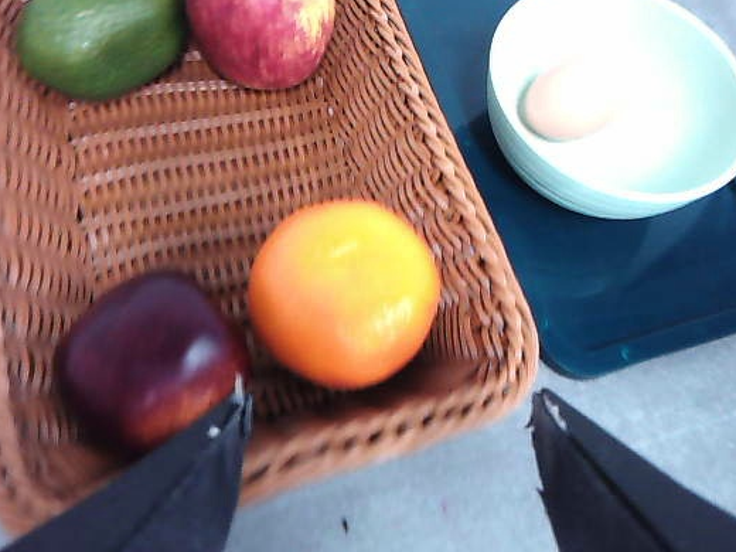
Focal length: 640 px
**Question:** In this picture, how far from the camera is the spot at pixel (166, 112)? Answer in a sentence.
**Answer:** I'd say 33.1 centimeters.

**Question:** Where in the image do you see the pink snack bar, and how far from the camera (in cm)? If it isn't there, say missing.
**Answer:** missing

**Question:** Point to a red-yellow apple, then give the depth in cm. If it isn't there, say missing.
**Answer:** (262, 3), 28.5 centimeters

